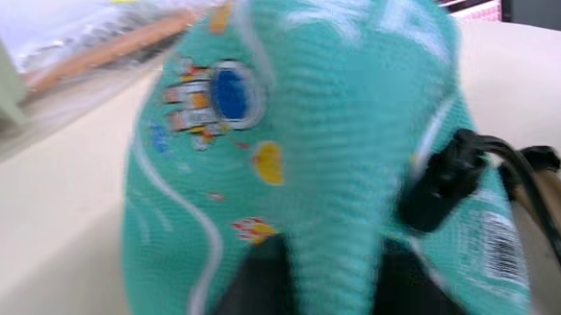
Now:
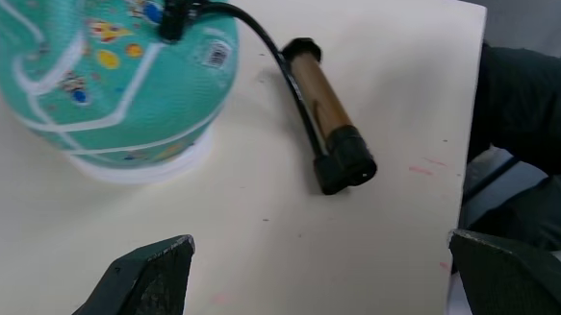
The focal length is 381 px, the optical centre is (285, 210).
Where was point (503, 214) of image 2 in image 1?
out of view
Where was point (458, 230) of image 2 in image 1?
on the gripper
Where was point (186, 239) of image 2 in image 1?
on the gripper
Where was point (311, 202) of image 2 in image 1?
out of view
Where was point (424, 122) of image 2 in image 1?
out of view
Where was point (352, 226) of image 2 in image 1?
out of view
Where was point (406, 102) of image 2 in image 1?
out of view
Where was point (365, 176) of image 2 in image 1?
out of view
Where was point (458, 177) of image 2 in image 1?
out of view
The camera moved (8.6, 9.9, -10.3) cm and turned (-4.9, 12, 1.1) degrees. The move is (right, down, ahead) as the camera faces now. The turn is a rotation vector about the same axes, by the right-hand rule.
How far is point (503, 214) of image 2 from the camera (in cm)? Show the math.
Match in image 1: out of view, so can't triangulate
Estimated depth ~ 67.4 cm
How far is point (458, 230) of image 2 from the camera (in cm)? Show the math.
Match in image 1: it moves with the camera, so can't triangulate
Estimated depth ~ 10.6 cm
